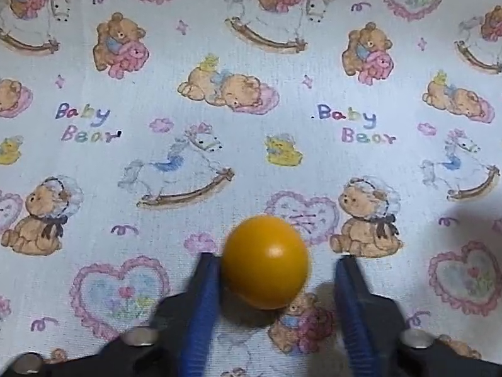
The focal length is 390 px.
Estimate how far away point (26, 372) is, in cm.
6.0
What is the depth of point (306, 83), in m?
0.197
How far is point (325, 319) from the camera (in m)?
0.123
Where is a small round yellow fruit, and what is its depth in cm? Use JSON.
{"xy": [266, 262], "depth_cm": 10.8}
